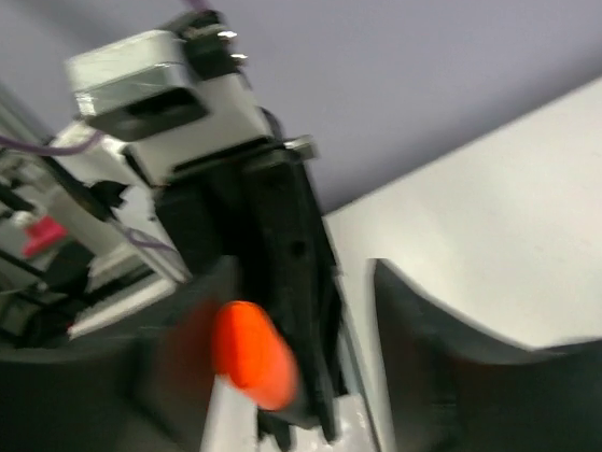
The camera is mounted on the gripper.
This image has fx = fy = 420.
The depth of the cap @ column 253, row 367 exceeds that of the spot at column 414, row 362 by 5.0 centimetres.
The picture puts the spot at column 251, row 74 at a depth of 65.1 centimetres.
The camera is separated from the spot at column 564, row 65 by 70.8 centimetres.
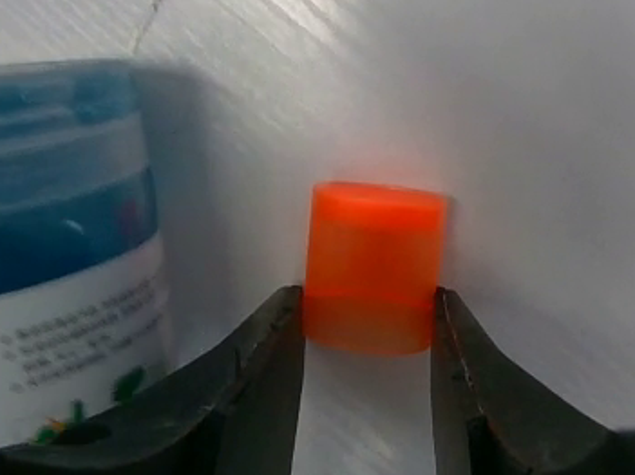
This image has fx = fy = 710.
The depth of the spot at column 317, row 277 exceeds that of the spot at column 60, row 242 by 3.4 centimetres.
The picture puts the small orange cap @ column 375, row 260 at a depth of 13.8 centimetres.
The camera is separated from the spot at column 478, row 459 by 6.6 centimetres.
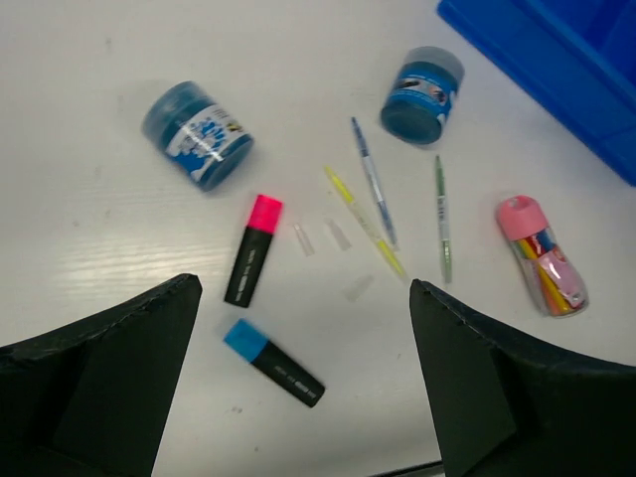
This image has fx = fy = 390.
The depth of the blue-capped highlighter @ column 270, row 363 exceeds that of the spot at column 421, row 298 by 21.7 centimetres.
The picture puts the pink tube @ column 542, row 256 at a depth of 40.0 centimetres.
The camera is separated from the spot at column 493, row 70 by 45.3 centimetres.
